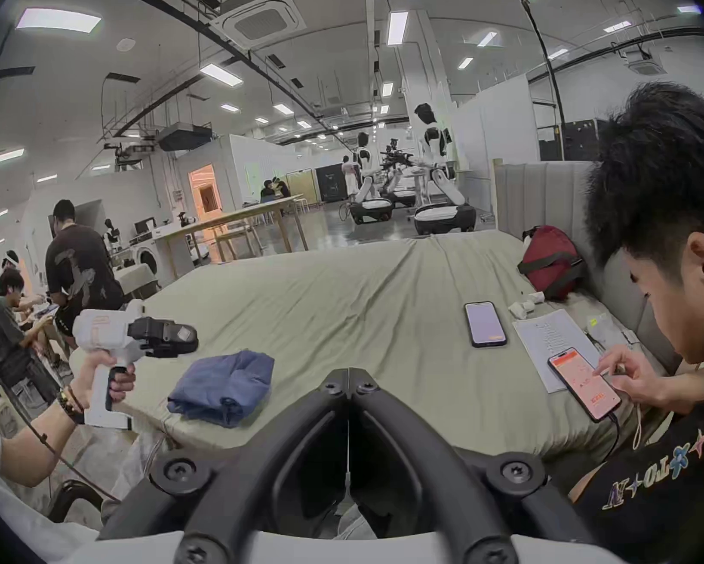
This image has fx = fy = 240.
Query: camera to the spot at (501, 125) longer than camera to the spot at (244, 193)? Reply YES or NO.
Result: NO
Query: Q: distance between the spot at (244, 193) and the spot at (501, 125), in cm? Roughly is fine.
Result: 683 centimeters
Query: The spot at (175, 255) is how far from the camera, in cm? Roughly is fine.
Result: 254 centimeters
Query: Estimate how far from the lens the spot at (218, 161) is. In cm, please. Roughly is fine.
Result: 614 centimeters
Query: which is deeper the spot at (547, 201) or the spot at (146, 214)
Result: the spot at (146, 214)
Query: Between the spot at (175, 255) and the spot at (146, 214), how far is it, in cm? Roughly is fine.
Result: 543 centimeters
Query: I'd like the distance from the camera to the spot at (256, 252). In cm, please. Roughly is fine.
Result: 360 centimeters
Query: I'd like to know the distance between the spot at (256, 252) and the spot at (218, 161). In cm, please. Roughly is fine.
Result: 486 centimeters
